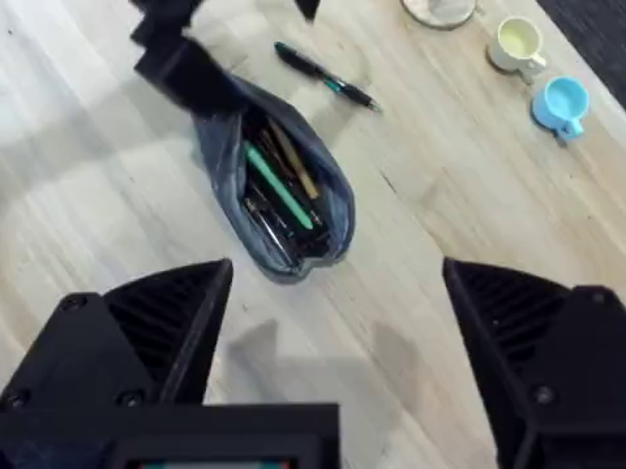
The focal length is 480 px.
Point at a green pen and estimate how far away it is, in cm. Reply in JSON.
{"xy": [252, 154], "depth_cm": 48.6}
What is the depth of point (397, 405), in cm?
49.8
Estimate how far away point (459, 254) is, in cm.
53.8
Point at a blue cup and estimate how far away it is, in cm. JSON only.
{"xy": [562, 99], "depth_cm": 57.1}
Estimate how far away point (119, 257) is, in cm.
48.8
